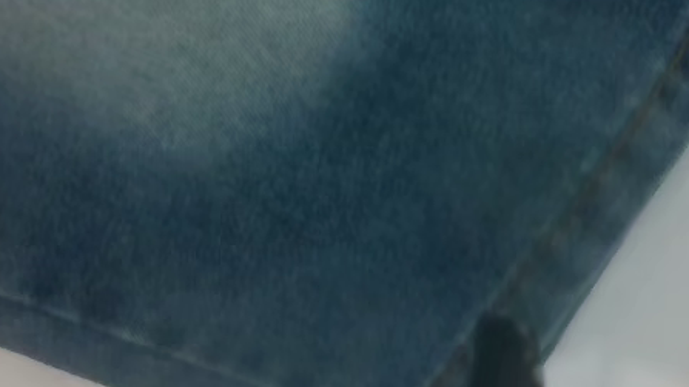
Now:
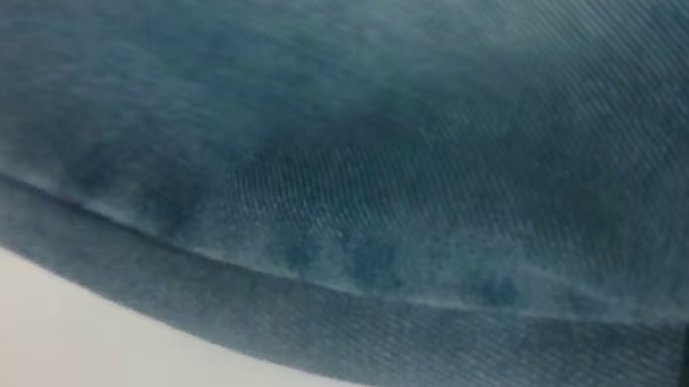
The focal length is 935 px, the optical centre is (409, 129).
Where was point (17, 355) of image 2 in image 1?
out of view
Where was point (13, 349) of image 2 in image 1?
out of view
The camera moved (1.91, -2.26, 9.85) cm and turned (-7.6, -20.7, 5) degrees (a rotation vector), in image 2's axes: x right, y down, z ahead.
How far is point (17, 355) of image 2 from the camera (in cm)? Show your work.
Same point in image 1: out of view, so can't triangulate
Estimated depth ≈ 20.8 cm
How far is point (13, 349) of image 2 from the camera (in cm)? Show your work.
Same point in image 1: out of view, so can't triangulate
Estimated depth ≈ 20.8 cm
